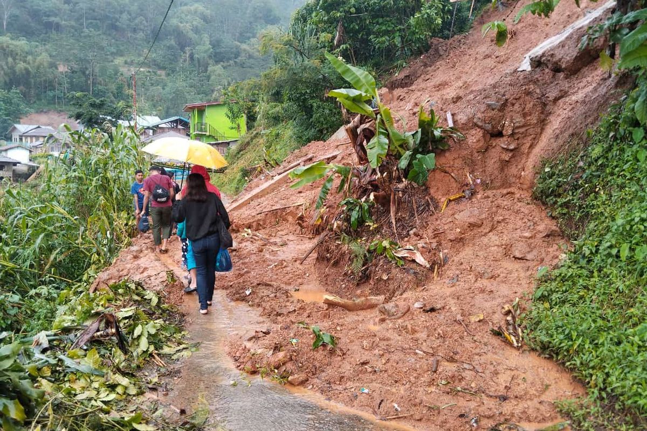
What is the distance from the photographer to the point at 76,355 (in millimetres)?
3584

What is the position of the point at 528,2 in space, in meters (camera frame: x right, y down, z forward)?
(5.62, -5.86, 12.73)

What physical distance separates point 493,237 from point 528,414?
8.52 feet

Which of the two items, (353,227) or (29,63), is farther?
(29,63)

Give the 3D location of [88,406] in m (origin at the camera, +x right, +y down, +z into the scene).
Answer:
(-1.53, 1.24, 3.01)

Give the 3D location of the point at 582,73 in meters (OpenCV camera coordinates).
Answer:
(3.79, -2.09, 6.80)

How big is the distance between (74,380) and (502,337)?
358 centimetres

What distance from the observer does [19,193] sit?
853cm

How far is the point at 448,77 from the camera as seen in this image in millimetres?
11891

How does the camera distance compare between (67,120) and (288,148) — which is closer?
(288,148)

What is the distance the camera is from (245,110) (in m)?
26.8

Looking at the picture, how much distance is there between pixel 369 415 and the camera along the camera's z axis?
11.6ft

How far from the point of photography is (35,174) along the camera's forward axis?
40.9 ft

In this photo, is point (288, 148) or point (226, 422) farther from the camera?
point (288, 148)

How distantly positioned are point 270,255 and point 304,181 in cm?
168

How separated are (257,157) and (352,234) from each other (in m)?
14.0

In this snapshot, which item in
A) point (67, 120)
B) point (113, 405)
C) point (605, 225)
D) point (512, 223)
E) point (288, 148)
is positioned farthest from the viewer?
point (67, 120)

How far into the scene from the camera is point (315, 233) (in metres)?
8.38

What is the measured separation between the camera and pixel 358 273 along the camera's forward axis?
19.8 ft

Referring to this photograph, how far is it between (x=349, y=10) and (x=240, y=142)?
36.6ft

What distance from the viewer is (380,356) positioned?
13.9ft

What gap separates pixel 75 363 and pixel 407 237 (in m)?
4.06

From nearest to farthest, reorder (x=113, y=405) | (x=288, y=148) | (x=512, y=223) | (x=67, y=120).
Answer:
(x=113, y=405), (x=512, y=223), (x=288, y=148), (x=67, y=120)
